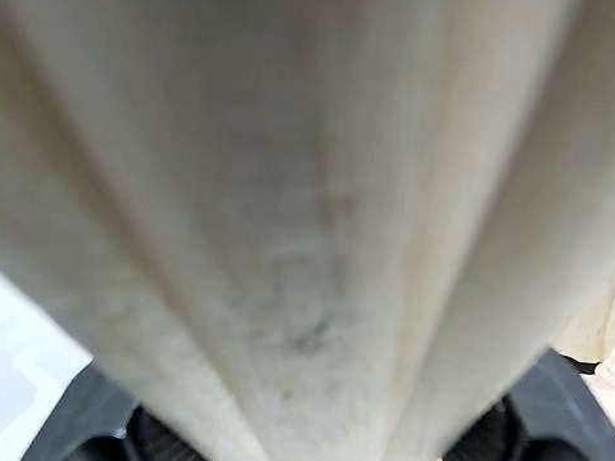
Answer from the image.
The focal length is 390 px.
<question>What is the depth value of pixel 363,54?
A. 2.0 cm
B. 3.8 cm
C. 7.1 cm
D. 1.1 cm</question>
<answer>B. 3.8 cm</answer>
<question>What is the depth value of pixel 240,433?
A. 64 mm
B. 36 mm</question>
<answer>A. 64 mm</answer>
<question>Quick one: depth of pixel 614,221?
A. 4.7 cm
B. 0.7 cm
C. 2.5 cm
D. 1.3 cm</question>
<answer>A. 4.7 cm</answer>
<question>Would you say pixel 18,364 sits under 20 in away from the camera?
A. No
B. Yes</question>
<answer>B. Yes</answer>
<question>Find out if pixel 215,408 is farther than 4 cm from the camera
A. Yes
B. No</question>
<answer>A. Yes</answer>
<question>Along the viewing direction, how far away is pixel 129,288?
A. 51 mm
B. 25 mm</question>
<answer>A. 51 mm</answer>
